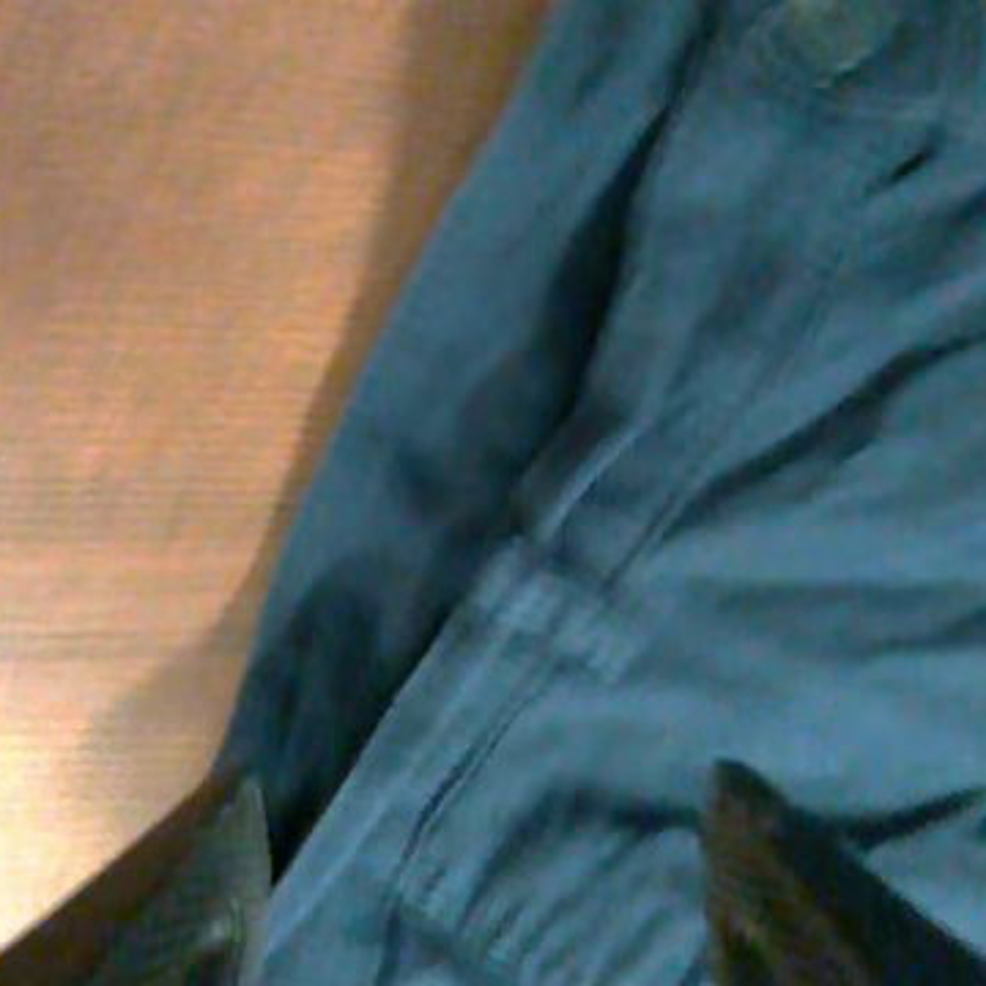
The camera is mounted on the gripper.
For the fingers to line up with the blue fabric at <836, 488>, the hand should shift 7 centimetres to the right.
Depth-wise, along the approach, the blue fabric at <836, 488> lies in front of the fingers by 8 centimetres.
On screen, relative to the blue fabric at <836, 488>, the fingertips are lower.
